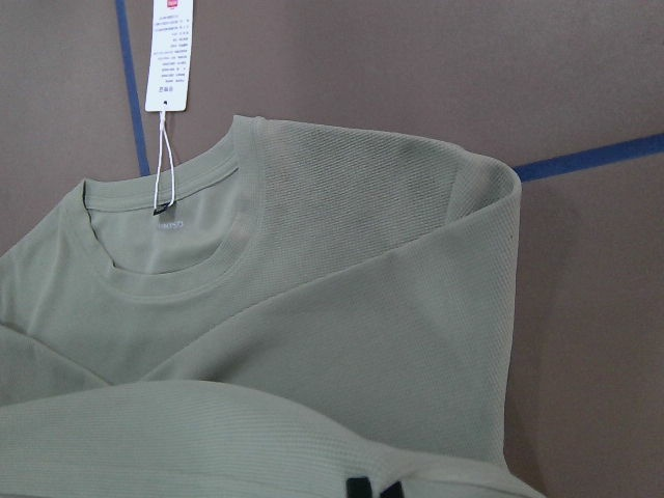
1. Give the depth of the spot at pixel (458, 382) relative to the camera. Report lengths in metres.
0.294 m
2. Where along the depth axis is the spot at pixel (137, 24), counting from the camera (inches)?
15.5 in
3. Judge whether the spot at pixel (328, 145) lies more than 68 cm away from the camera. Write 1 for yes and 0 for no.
0
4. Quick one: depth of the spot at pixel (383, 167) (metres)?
0.312 m
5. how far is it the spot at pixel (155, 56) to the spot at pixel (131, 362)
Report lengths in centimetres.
24.9 cm
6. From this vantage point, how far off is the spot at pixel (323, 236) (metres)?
0.326 m
